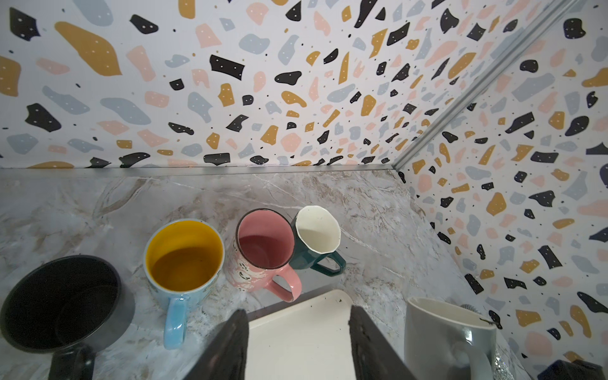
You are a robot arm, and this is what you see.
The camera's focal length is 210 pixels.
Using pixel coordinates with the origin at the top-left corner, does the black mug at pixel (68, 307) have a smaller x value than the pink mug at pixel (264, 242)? yes
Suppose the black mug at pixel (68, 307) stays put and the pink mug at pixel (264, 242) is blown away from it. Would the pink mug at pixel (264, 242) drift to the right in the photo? yes
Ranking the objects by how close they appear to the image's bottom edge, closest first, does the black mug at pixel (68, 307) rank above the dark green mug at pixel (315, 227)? yes
